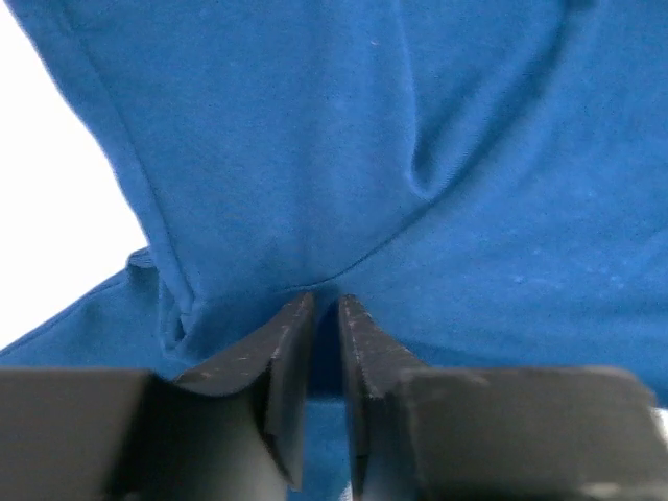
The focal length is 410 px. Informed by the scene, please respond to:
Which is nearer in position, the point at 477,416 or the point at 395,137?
the point at 477,416

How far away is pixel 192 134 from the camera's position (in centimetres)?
13.3

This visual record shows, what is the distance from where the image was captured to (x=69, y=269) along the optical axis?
0.14 m

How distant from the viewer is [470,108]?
13.6 centimetres

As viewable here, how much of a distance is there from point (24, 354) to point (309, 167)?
0.11 metres

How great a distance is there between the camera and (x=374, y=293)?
14.8 cm

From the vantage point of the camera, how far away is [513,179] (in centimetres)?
13.9

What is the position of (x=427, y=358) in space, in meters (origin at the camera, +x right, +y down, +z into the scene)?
(0.035, 0.040, 0.159)

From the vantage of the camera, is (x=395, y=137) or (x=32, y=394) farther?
(x=395, y=137)

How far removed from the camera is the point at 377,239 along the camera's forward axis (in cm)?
14.4

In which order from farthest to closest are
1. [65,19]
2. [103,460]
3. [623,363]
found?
[623,363], [65,19], [103,460]

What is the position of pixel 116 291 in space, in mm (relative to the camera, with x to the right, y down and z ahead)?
(-76, 12, 140)

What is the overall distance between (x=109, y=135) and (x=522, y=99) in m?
0.14

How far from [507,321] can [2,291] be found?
17.9 centimetres

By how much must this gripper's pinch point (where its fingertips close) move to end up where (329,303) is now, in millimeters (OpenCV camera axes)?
(3, 1, 0)

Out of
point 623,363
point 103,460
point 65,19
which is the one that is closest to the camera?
point 103,460

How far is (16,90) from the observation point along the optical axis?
0.13m

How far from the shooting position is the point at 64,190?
13.4cm

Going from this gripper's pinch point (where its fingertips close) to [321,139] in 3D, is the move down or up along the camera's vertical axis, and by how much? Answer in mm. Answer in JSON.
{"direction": "up", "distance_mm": 55}

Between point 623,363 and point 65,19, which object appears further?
point 623,363

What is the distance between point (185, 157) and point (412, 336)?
103 millimetres

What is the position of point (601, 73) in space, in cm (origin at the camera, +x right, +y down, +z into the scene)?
(8.8, -6.0, 13.4)

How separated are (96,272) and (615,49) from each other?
0.613 ft

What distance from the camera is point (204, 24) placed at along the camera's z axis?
0.411 feet

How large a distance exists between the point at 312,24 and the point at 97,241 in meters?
0.10

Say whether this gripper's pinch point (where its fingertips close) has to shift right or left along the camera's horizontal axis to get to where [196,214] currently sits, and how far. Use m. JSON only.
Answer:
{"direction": "left", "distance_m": 0.041}

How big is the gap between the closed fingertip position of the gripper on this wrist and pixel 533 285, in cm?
7.9
